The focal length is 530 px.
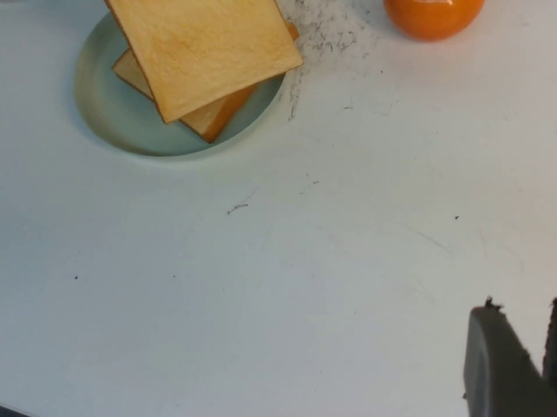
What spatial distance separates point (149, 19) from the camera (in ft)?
1.335

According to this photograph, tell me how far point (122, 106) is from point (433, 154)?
10.31 inches

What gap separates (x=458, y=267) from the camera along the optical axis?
35.5 cm

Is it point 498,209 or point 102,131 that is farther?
point 102,131

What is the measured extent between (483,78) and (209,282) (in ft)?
0.877

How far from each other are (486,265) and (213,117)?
230mm

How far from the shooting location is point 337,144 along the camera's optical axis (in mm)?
415

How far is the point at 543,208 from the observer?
360 millimetres

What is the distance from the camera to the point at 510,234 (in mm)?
357

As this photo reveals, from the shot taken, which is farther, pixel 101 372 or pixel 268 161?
pixel 268 161

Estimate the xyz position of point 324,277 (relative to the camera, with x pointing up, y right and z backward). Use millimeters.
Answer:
(-49, 33, -372)

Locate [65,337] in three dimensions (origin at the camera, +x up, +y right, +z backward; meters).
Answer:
(-0.094, -0.154, -0.395)

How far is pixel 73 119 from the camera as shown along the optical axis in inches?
18.72

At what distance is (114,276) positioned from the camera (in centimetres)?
40.7

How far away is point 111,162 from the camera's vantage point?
0.449m

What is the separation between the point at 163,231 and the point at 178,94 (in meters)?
0.106

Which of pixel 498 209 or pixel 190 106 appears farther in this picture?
pixel 190 106

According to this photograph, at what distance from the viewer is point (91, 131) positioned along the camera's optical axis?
17.48 inches

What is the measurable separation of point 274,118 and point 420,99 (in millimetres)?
119

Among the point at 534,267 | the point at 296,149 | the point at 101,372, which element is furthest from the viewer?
the point at 296,149

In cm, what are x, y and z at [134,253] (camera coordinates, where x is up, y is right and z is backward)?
(-3.5, -10.9, -41.1)

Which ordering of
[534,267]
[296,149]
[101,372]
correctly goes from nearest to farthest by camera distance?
[534,267], [101,372], [296,149]

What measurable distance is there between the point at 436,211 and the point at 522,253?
0.065 meters
